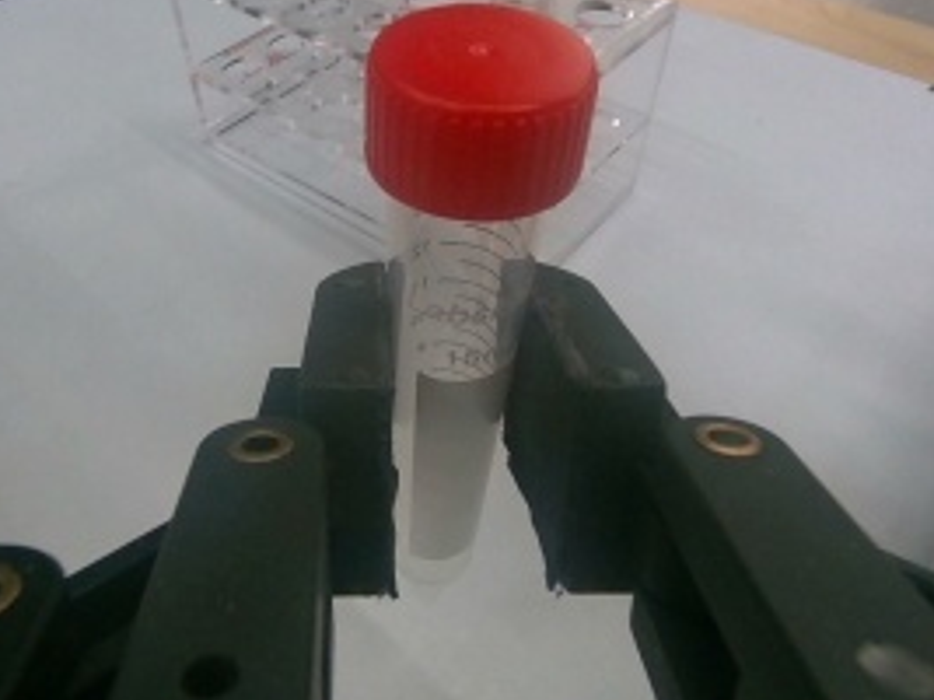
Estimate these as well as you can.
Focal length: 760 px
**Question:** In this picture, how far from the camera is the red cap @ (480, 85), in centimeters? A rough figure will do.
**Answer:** 6 cm or so.

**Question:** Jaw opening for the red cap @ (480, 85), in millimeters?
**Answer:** Close to 18 mm.

